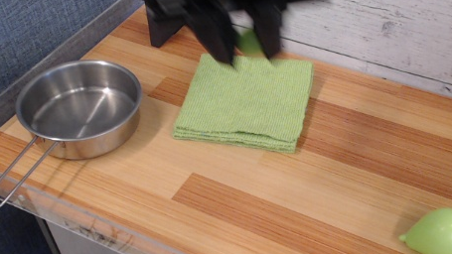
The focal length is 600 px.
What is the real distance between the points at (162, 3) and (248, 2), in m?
0.050
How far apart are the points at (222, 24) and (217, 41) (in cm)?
1.3
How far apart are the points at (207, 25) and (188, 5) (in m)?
0.015
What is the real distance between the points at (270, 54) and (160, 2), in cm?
7.0
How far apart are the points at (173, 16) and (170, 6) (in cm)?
0.6
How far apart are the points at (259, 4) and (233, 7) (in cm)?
2.0
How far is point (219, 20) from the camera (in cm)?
34.6
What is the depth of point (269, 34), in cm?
33.9
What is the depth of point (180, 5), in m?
0.337
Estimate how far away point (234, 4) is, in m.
0.332
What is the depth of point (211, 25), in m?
0.333
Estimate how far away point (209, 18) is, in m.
0.328
